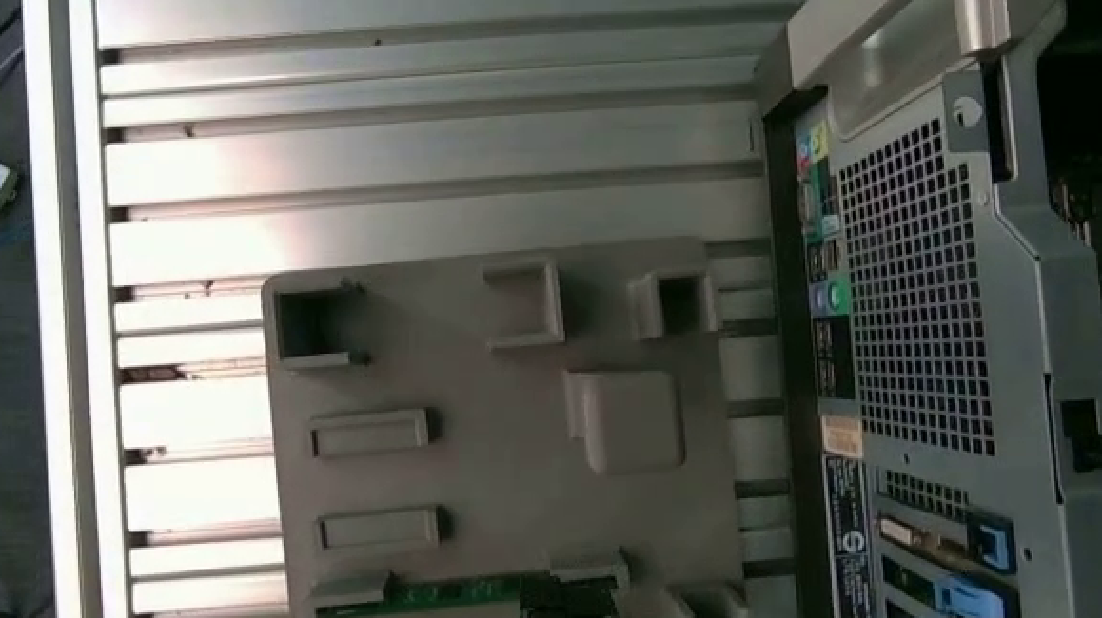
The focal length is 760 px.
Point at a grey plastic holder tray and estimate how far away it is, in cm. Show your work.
Position in the image: (491, 419)
Opposite edges: (280, 490), (728, 451)
Apparent size = sqrt((728 - 280)^2 + (490 - 451)^2) = 450 px
Real size: about 21.5 cm
Depth = focal length * real size / apparent size = 760 * 21.5 / 450 = 36.3 cm
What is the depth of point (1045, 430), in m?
0.206
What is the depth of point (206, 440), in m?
0.365
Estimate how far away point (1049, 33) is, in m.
0.223
